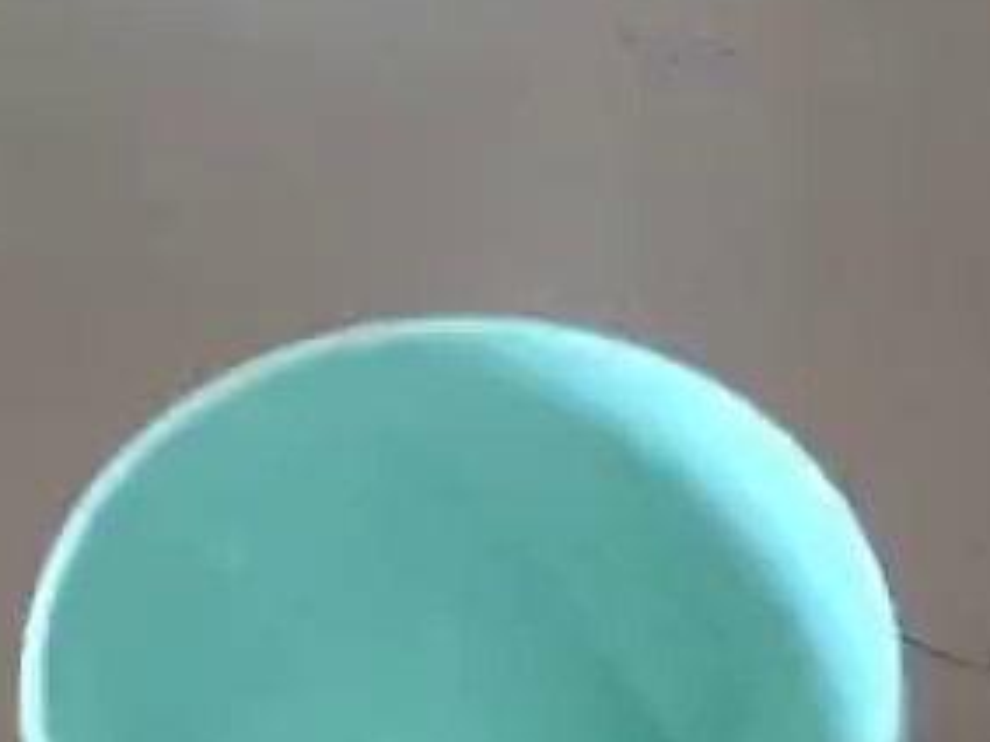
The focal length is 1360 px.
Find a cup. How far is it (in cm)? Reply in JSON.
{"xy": [463, 673], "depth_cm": 16.8}
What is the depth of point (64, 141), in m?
0.312
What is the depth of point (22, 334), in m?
0.260
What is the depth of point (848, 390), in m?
0.270
